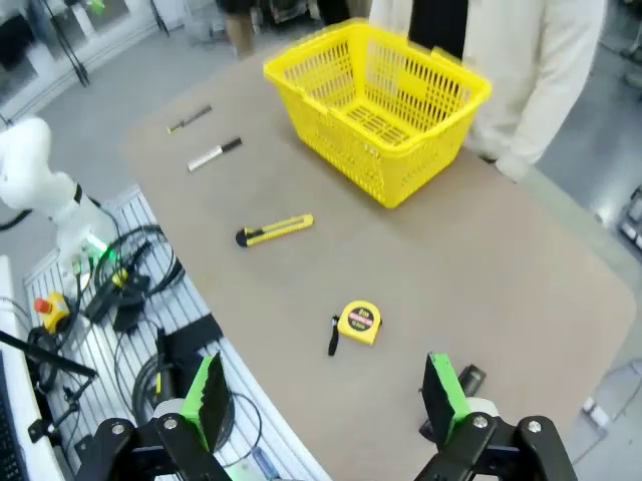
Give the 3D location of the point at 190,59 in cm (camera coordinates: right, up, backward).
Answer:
(-121.1, 175.1, -290.6)

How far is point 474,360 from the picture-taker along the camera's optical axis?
1.627 feet

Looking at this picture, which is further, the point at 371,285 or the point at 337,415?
the point at 371,285

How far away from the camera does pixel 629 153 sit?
181.2 centimetres

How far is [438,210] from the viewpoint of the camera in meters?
0.636

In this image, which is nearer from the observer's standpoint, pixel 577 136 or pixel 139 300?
pixel 139 300

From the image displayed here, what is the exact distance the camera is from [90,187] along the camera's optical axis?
2209 mm

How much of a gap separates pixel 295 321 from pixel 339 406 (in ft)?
0.498

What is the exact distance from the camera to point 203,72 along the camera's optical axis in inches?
106.99

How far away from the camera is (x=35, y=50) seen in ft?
8.870

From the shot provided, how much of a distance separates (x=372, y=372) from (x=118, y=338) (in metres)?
0.595

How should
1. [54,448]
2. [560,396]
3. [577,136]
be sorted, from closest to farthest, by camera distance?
1. [560,396]
2. [54,448]
3. [577,136]

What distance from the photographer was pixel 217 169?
764 mm

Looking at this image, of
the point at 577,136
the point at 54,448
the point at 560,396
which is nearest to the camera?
the point at 560,396

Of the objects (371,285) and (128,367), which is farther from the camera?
(128,367)

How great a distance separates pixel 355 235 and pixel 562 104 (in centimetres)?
48.5

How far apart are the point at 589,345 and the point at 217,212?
72.7 centimetres

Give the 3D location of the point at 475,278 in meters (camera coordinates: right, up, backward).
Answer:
(0.256, -0.049, -0.562)

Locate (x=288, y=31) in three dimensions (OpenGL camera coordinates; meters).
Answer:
(-0.283, 1.888, -2.769)

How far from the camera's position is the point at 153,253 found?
2.785 feet

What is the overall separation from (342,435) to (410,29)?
0.793 meters

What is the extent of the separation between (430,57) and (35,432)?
44.98 inches

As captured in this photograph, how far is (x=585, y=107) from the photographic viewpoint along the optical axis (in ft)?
6.772
